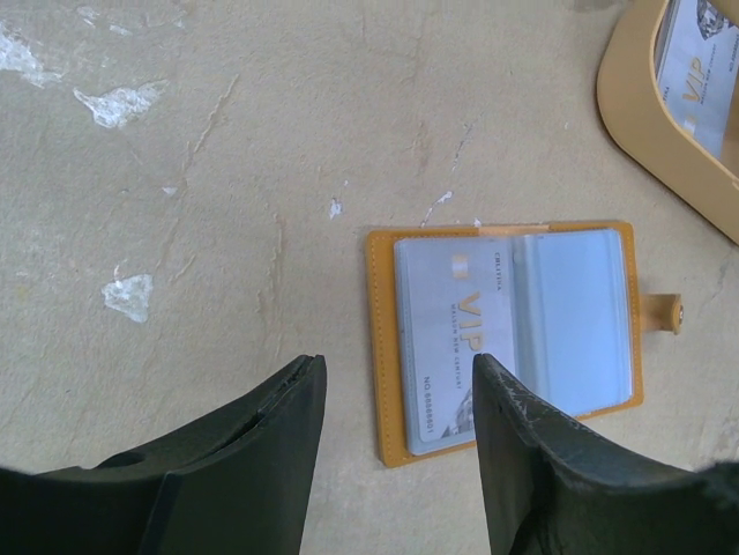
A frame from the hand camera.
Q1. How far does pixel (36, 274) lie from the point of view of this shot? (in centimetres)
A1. That's 18.1 cm.

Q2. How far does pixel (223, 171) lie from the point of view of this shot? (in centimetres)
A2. That's 20.2 cm.

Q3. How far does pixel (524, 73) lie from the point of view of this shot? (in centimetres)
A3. That's 25.1 cm.

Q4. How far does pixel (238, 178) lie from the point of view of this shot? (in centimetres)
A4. That's 20.4 cm.

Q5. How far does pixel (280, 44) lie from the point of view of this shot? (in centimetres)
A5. That's 21.1 cm.

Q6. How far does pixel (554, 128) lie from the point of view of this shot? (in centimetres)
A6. That's 25.6 cm.

